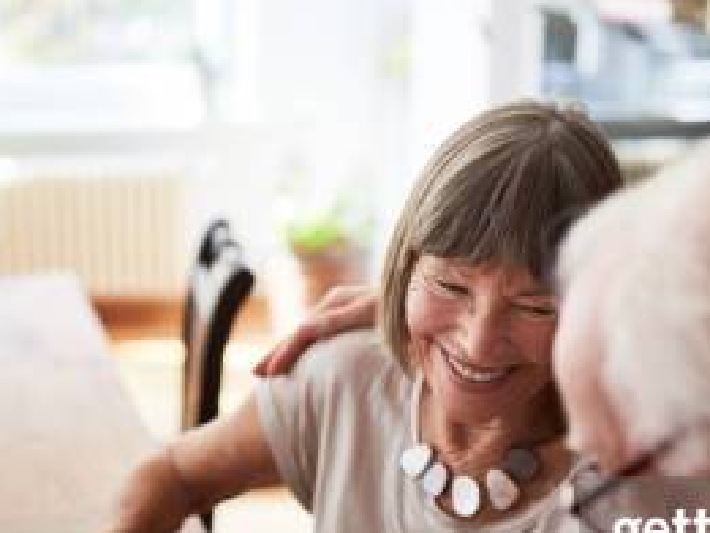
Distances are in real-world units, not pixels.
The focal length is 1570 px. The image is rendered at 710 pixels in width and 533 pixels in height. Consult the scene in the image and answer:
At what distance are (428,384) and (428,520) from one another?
5.4 inches

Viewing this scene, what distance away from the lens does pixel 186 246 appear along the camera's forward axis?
18.5 feet

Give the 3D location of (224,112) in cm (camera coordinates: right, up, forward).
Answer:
(-47, 55, 572)

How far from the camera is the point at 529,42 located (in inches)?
180

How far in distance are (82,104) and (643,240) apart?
5073mm

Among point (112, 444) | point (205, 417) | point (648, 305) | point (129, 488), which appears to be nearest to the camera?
point (648, 305)

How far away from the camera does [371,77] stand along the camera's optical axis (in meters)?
5.68

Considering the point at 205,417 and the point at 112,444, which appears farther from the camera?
the point at 205,417

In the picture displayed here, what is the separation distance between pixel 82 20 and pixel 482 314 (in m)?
4.48

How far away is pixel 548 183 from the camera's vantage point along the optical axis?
1376 millimetres

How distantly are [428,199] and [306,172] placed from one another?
13.9 feet

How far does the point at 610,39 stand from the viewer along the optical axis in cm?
388

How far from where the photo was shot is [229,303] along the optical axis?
7.58 ft

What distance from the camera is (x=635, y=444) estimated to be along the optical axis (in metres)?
0.77

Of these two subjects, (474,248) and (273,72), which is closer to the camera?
(474,248)

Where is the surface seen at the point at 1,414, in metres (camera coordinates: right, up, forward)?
(-0.47, -0.20, 2.12)

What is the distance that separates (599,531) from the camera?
1.20 meters

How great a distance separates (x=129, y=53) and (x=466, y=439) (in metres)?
4.42

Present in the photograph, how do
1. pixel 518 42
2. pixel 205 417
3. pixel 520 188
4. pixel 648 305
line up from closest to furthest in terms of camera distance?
pixel 648 305 → pixel 520 188 → pixel 205 417 → pixel 518 42

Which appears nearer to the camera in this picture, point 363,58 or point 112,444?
point 112,444

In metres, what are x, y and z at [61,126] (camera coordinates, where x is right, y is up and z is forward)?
(-1.03, 0.49, 5.61)

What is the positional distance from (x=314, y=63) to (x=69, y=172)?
3.09ft

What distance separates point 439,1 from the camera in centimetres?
492
